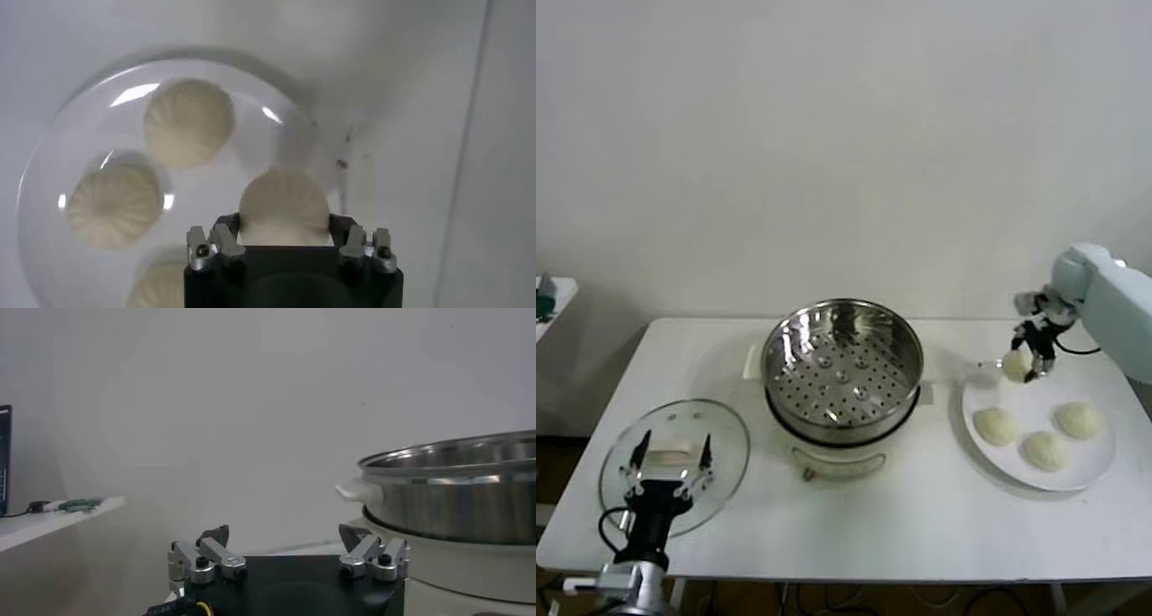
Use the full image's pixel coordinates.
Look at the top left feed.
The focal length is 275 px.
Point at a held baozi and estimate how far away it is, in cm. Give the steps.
Position in the image: (283, 208)
Edges: (239, 207), (328, 207)
Apparent size = 328 - 239 = 89 px
True size ≈ 7.3 cm
Distance = focal length * true size / apparent size = 275 * 7.3 / 89 = 22.6 cm
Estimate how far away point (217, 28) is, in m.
0.313
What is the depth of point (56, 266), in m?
0.290
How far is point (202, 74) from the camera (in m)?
0.311
